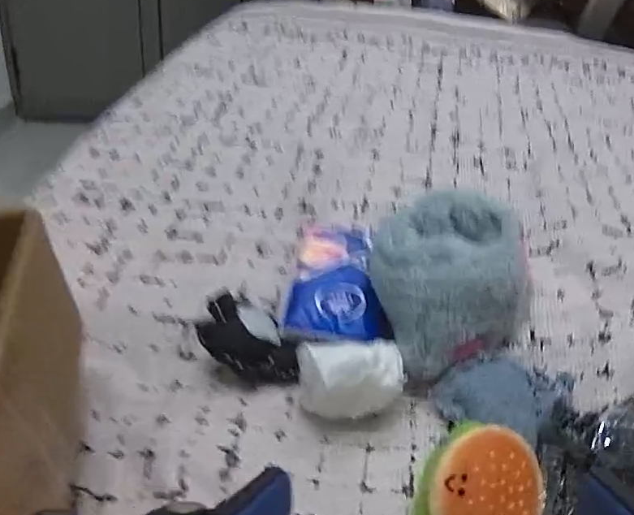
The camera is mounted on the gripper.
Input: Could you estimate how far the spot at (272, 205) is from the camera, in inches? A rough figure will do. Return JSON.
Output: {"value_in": 16}
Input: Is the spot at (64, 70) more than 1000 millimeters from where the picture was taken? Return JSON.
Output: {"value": true}
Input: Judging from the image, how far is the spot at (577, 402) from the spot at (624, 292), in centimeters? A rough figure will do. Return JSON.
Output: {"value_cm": 8}
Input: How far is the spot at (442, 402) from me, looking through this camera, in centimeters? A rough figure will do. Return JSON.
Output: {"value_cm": 27}
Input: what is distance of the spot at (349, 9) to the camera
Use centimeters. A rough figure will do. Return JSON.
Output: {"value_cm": 73}
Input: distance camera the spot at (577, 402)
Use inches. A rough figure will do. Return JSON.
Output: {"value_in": 11}
